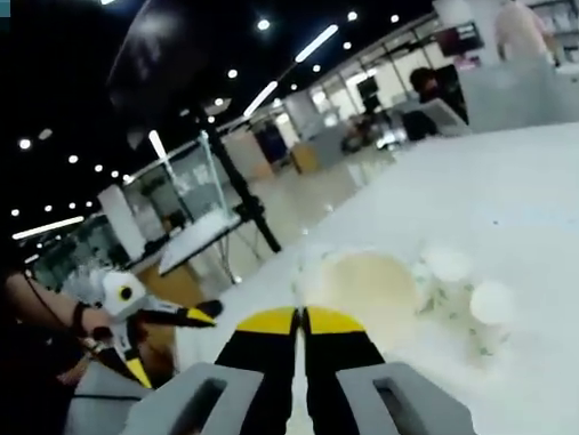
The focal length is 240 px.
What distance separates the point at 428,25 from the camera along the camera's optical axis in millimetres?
3111

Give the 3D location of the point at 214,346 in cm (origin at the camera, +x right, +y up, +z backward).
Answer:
(-15.2, -26.2, -42.3)

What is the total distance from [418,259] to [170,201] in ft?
19.504

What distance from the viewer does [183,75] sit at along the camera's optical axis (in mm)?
493

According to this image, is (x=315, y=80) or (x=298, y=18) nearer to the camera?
(x=298, y=18)

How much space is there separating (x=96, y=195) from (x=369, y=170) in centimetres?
623.6

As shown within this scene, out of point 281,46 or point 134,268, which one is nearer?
point 134,268

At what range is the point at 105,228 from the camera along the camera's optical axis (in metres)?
4.754

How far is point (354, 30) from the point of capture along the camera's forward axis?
3838 mm

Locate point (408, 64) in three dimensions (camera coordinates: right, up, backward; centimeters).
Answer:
(254.2, 325.1, -398.4)

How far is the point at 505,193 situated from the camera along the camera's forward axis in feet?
1.188

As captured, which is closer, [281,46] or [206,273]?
[206,273]

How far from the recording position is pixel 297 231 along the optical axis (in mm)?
3094

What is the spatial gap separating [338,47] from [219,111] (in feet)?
10.347

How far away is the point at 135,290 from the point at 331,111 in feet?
18.482

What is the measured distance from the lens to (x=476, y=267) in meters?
0.279

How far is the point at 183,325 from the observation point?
336 mm

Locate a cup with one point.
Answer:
(368, 282)
